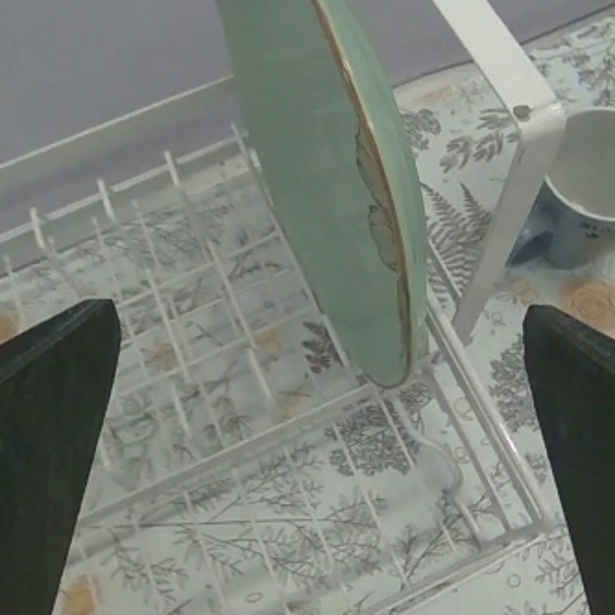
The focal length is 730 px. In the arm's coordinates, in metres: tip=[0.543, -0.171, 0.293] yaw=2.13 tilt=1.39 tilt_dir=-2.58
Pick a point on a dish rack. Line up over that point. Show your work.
Dish rack: pixel (279, 503)
Where the gripper would land: (342, 515)
Offset right in the image: about -0.033 m
Offset up in the image: about 0.006 m
Image right, in the arm's axes = (cos(yaw), sin(yaw)) = (cos(2.13), sin(2.13)) = (-0.531, 0.848)
Image up, in the arm's axes = (-sin(yaw), cos(yaw)) = (-0.848, -0.531)
Move = offset right * image right + offset up * image up = -0.033 * (-0.531, 0.848) + 0.006 * (-0.848, -0.531) = (0.012, -0.031) m
Goal = tip + move = (0.543, -0.171) + (0.012, -0.031) = (0.555, -0.202) m
Distance to move = sqrt(0.012^2 + (-0.031)^2) = 0.033 m
Lined up already (within 0.02 m)? 0.033 >= 0.02, so no
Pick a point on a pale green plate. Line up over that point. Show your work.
Pale green plate: pixel (276, 8)
Where the gripper would land: (342, 515)
Offset right in the image: about -0.018 m
Offset up in the image: about 0.140 m
Image right, in the arm's axes = (cos(yaw), sin(yaw)) = (cos(2.13), sin(2.13)) = (-0.531, 0.848)
Image up, in the arm's axes = (-sin(yaw), cos(yaw)) = (-0.848, -0.531)
Move = offset right * image right + offset up * image up = -0.018 * (-0.531, 0.848) + 0.140 * (-0.848, -0.531) = (-0.109, -0.090) m
Goal = tip + move = (0.543, -0.171) + (-0.109, -0.090) = (0.434, -0.261) m
Distance to move = sqrt((-0.109)^2 + (-0.090)^2) = 0.141 m
Lined up already (within 0.02 m)? 0.141 >= 0.02, so no
